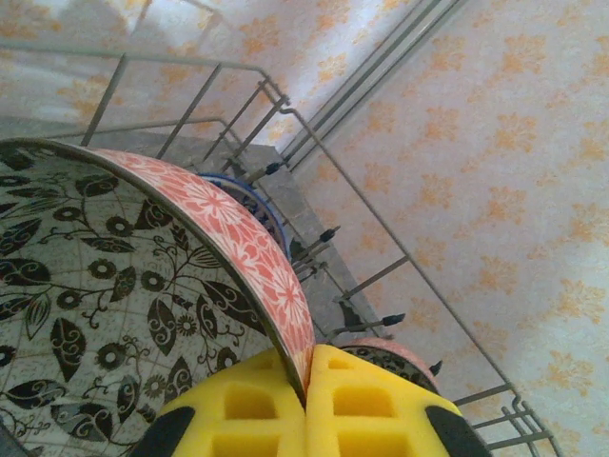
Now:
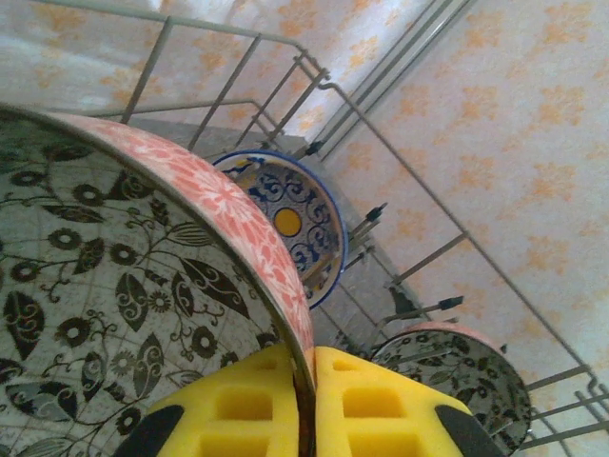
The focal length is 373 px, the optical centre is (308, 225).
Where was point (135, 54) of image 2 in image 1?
[93, 67]
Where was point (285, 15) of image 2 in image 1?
[248, 33]
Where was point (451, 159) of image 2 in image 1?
[413, 176]
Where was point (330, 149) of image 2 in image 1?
[299, 160]
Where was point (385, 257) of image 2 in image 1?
[342, 270]
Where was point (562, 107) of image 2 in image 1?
[517, 134]
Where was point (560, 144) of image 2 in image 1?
[514, 169]
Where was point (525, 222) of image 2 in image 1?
[479, 242]
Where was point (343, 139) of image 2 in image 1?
[313, 150]
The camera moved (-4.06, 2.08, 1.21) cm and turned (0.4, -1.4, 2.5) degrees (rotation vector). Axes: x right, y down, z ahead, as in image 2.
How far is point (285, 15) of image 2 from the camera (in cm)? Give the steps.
In image 1: (248, 33)
Lens distortion: small
Without the rotation = (248, 33) rotated by (-0.4, 1.4, -2.5) degrees = (249, 40)
Disparity in x = 249 - 285 = -36 px
Pixels from centre = 249 - 308 = -59 px
Depth = (focal length · move right - pixels from centre · move ahead) / disparity = (373 · (-4.06) - (-59) · 1.21) / (-36) = (-1514.38 - (-71.39)) / (-36) = -1442.99 / (-36) = 40.1 cm
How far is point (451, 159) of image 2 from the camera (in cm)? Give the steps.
In image 1: (413, 176)
Lens distortion: small
Without the rotation = (413, 176) rotated by (-0.4, 1.4, -2.5) degrees = (421, 174)
Disparity in x = 421 - 451 = -30 px
Pixels from centre = 421 - 308 = 113 px
Depth = (focal length · move right - pixels from centre · move ahead) / disparity = (373 · (-4.06) - 113 · 1.21) / (-30) = (-1514.38 - 136.73) / (-30) = -1651.11 / (-30) = 55.0 cm
